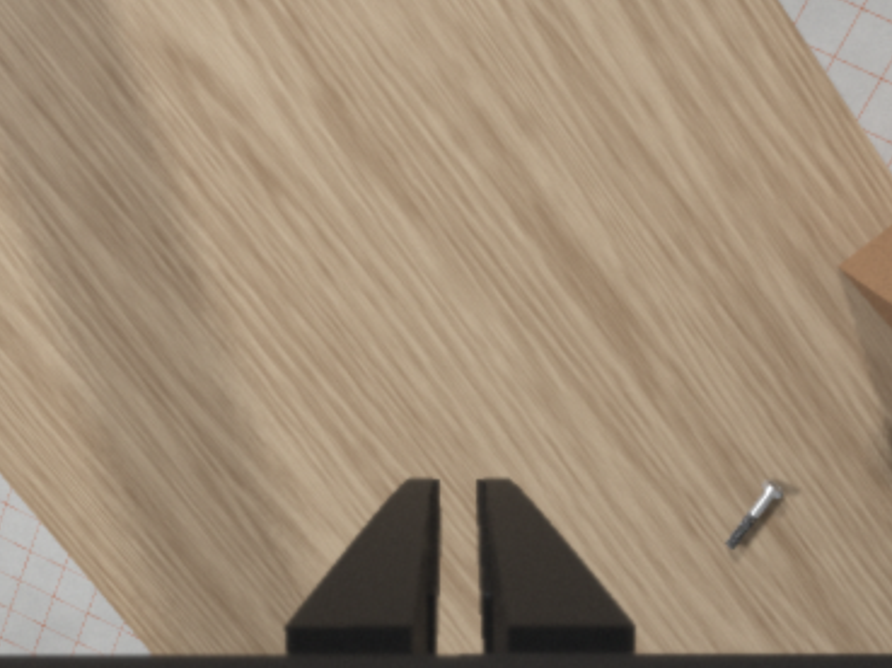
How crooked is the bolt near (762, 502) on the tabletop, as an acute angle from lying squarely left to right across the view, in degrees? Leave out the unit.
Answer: 61
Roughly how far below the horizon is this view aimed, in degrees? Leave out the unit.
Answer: 70
